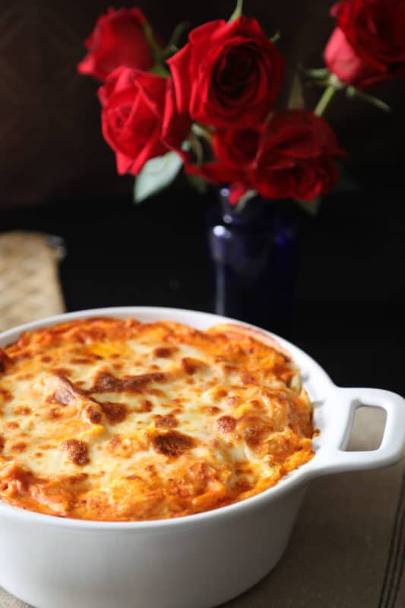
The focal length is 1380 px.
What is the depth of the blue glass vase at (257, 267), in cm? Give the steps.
Edge pixels: (257, 196), (258, 325)
Actual size ≈ 10.8 cm
Apparent size = √((258 - 257)² + (325 - 196)²) = 129 px
Distance = focal length × actual size / apparent size = 1380 × 10.8 / 129 = 115.5 cm
